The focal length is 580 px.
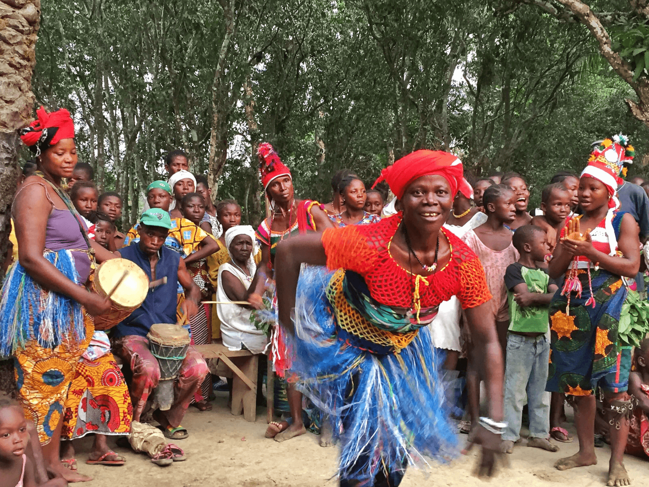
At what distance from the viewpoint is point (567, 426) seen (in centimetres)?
555

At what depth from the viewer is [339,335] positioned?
2752 millimetres

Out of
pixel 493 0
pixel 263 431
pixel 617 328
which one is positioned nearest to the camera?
pixel 617 328

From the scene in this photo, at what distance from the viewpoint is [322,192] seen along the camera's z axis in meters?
16.1

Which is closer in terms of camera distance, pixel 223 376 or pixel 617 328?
pixel 617 328

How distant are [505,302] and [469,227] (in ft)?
2.94

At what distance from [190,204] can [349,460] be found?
13.5 feet

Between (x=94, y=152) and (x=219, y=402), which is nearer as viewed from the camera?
(x=219, y=402)

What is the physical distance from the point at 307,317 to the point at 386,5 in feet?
39.6

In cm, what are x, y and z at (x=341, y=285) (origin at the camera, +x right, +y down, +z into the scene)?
(8, 20, 270)

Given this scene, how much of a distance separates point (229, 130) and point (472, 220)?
9876mm

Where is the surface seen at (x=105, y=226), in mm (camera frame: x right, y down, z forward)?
(-2118, -164, 5598)

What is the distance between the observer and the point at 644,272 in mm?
5766

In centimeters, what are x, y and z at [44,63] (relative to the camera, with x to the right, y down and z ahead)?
(-757, -487, 1562)

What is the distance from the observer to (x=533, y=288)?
4852 millimetres

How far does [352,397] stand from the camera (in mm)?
2744

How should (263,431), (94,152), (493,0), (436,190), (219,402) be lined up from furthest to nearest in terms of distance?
(94,152) > (493,0) > (219,402) > (263,431) > (436,190)

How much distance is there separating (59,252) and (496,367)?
2620mm

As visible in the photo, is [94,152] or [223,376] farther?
[94,152]

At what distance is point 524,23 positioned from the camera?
535 inches

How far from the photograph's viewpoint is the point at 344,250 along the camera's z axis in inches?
94.1

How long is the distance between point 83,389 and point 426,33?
39.0 feet

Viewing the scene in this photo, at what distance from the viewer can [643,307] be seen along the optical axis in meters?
4.22
